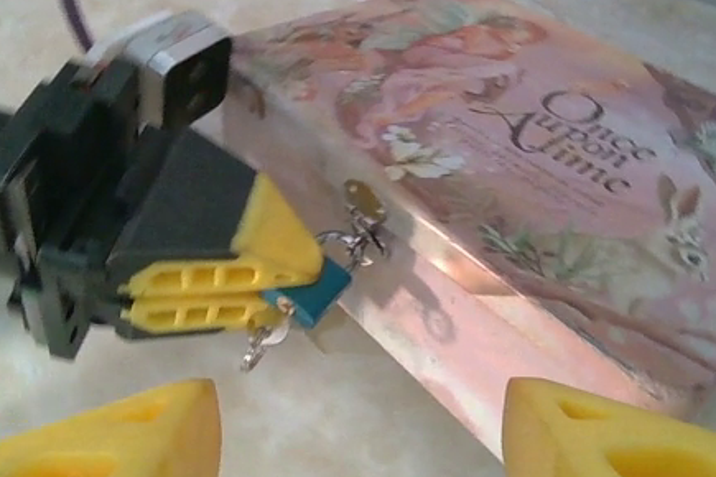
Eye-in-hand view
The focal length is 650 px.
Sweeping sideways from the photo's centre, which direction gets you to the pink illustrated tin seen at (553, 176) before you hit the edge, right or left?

right

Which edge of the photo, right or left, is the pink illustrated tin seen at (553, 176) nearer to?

right

